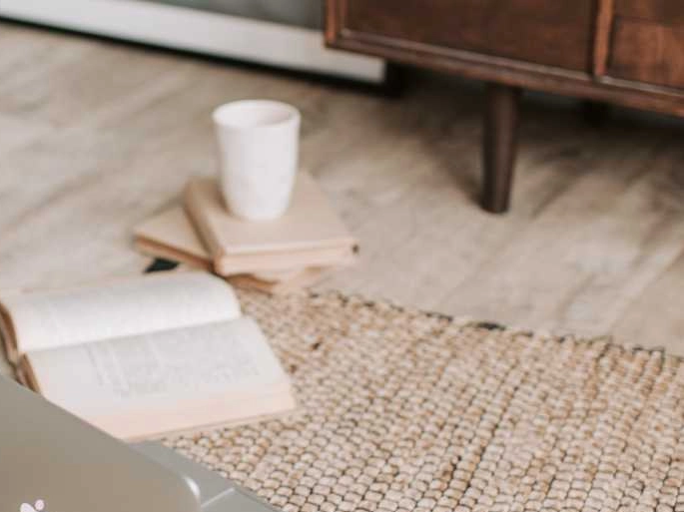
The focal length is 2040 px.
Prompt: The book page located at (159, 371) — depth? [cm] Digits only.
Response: 150

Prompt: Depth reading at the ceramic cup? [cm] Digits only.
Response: 168

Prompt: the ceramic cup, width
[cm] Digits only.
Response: 7

